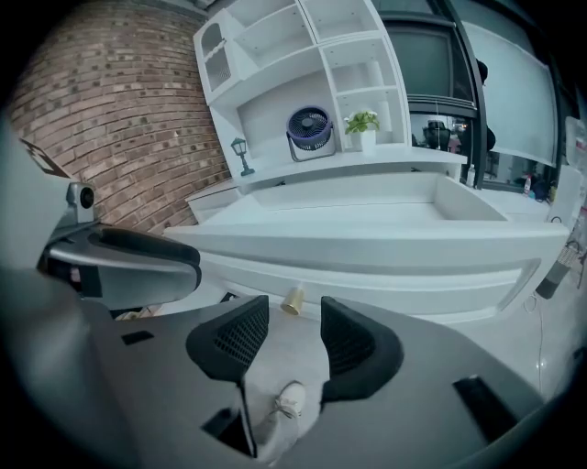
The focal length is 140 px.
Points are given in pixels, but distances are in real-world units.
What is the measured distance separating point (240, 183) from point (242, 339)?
436 millimetres

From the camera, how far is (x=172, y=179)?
1.990 feet

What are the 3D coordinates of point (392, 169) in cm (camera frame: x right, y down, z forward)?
(22.4, -14.1, 26.5)

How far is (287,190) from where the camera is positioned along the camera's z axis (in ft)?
1.264

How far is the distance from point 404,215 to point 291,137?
0.415m

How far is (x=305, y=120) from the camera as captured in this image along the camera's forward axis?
1.308 ft

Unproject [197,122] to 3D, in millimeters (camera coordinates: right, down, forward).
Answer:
(-642, -722, 672)

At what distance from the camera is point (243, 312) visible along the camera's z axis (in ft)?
0.249

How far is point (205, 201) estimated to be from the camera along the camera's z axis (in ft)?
1.724

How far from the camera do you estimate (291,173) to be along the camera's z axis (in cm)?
33.6

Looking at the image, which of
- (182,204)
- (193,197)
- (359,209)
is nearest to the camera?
(359,209)

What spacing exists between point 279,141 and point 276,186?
0.711 metres

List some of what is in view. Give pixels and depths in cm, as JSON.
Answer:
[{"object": "small brass knob", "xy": [292, 301], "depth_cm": 12.9}, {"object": "purple fan", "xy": [309, 131], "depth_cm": 41.2}, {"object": "small blue lamp ornament", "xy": [243, 151], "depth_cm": 59.7}]

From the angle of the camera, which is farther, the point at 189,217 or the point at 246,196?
the point at 189,217

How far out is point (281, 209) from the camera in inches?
17.01

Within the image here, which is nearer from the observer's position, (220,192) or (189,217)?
(220,192)

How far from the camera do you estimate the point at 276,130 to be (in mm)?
855

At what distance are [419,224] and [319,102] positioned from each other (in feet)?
2.944
